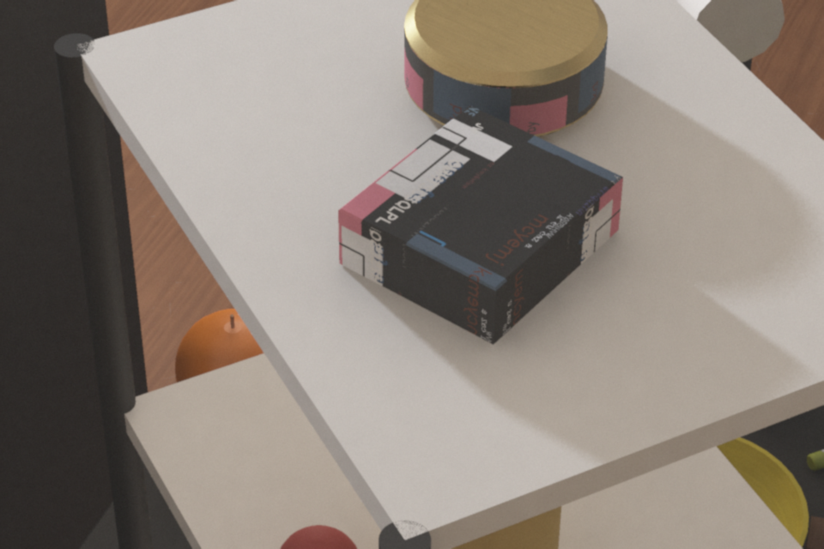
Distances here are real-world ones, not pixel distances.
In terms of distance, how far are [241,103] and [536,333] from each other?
0.185 m

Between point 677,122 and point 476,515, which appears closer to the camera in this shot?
point 476,515

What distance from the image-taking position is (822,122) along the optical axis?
8.874 ft

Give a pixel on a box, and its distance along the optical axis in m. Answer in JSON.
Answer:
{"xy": [480, 222], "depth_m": 0.806}

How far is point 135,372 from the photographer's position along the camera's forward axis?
2.024 metres

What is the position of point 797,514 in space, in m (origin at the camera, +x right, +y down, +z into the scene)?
(0.234, 0.146, 1.303)

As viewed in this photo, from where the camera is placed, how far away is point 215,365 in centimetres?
135.2

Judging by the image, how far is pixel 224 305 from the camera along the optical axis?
2.443 metres

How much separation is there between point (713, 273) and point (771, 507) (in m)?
0.529

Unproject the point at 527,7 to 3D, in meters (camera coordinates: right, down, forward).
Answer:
(0.048, -0.112, 0.900)

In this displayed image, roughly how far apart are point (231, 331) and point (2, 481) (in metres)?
0.538

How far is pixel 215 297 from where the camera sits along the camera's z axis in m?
2.454

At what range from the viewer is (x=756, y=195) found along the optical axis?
0.863 metres

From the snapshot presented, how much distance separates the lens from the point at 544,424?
30.18 inches

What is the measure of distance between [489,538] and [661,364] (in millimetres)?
176

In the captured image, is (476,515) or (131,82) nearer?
(476,515)

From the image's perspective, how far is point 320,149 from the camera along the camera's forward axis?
884 millimetres

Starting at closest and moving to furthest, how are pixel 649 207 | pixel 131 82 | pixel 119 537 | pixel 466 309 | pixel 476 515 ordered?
pixel 476 515 < pixel 466 309 < pixel 649 207 < pixel 131 82 < pixel 119 537
